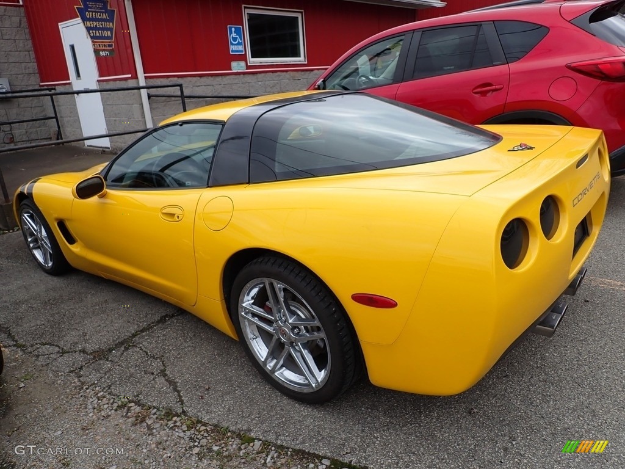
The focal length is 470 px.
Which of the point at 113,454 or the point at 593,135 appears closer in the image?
the point at 113,454

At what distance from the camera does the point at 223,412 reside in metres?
2.22

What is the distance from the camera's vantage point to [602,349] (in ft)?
8.04

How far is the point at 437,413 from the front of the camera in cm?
212

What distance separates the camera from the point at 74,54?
8891mm

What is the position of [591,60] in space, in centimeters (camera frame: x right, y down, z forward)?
(219, -137, 369)

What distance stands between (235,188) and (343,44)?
9.92m

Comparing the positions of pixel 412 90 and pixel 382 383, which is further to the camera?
pixel 412 90

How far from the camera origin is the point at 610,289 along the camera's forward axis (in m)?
3.02

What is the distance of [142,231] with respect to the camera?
107 inches

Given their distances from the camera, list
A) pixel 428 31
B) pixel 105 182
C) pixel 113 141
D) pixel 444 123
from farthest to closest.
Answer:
pixel 113 141, pixel 428 31, pixel 105 182, pixel 444 123

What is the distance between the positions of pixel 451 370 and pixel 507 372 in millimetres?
791

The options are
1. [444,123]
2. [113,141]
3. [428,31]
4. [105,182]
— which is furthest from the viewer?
[113,141]

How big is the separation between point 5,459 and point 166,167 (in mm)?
1667

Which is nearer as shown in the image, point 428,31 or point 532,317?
point 532,317

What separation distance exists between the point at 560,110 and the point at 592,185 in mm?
1997

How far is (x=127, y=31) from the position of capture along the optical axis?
748 centimetres

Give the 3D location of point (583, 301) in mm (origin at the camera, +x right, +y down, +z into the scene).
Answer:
(1676, 414, 2906)

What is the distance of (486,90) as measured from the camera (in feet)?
13.8

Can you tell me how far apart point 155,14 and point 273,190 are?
22.8 feet

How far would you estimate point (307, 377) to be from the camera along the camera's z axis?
2.16 meters

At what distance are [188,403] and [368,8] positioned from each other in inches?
454

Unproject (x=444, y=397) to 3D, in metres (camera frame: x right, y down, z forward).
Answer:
(0.62, 0.77, 2.22)
